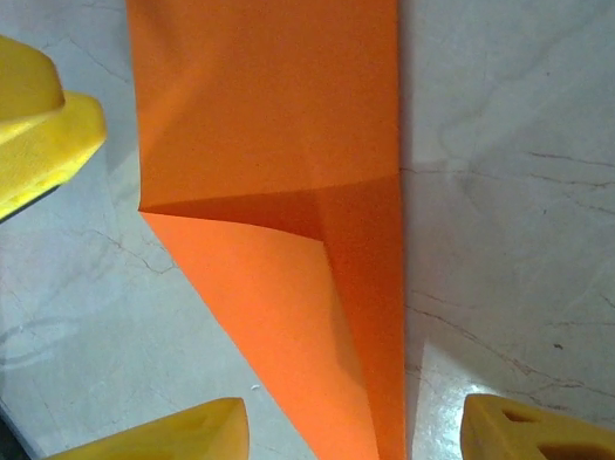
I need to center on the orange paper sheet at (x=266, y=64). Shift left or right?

left

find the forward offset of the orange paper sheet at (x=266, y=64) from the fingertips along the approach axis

7.2 centimeters

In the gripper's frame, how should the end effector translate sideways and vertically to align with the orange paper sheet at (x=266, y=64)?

2.5 centimeters left, 6.2 centimeters up

